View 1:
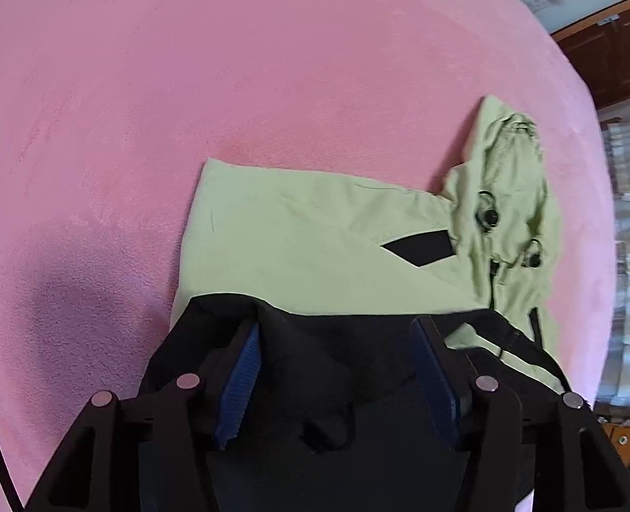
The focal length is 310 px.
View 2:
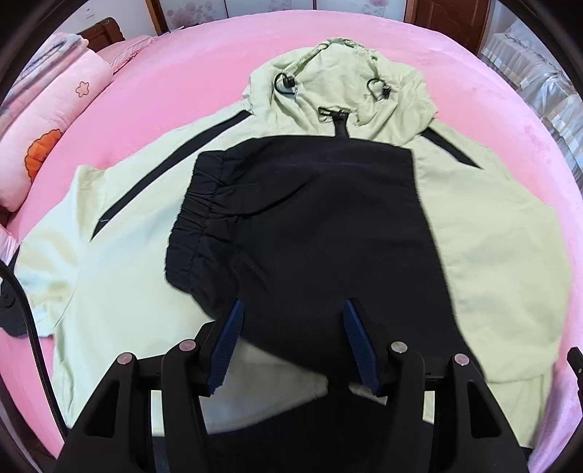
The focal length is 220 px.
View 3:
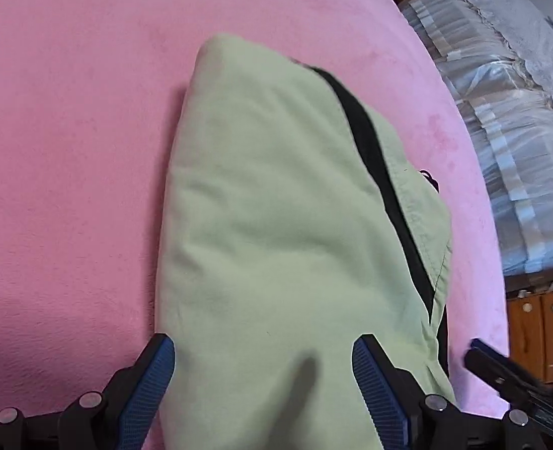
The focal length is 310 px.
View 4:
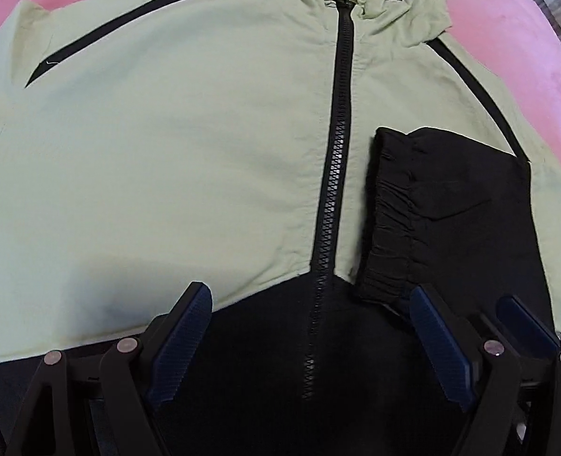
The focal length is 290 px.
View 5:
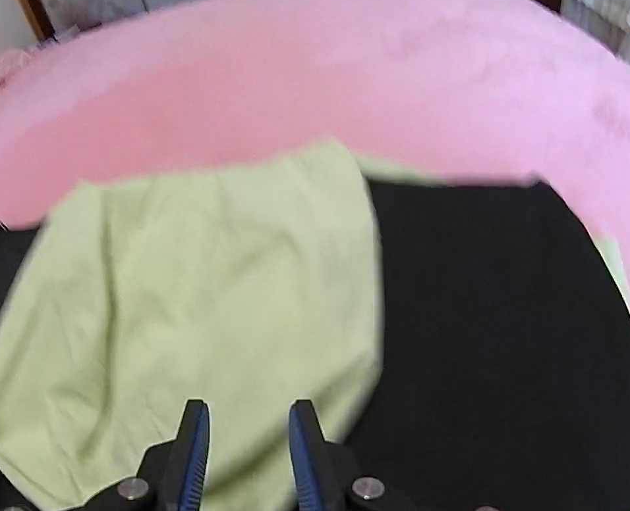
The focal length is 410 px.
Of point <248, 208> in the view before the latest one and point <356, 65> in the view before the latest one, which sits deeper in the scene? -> Point <356, 65> in the view before the latest one.
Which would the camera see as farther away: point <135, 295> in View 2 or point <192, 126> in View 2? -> Point <192, 126> in View 2.
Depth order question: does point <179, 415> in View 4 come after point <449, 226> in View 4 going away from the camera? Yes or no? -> No.
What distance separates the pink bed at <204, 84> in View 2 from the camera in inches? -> 10.5 inches.
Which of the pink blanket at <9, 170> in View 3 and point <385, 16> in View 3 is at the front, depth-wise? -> The pink blanket at <9, 170> in View 3.
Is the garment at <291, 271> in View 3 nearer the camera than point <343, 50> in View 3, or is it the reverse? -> The garment at <291, 271> in View 3.
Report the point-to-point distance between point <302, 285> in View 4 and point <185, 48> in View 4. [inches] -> 6.5 inches.
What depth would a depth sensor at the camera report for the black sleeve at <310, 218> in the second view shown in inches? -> 5.5 inches.
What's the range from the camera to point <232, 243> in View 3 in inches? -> 6.0 inches.
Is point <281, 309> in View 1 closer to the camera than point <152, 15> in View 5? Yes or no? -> Yes.
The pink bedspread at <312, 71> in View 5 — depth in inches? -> 19.1 inches.
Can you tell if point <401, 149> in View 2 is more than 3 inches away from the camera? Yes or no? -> Yes.
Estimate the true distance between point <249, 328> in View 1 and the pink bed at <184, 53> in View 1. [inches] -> 7.9 inches.
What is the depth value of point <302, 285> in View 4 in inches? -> 6.0 inches.
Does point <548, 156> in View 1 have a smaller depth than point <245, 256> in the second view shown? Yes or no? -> No.
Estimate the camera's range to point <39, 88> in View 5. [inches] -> 29.6 inches.
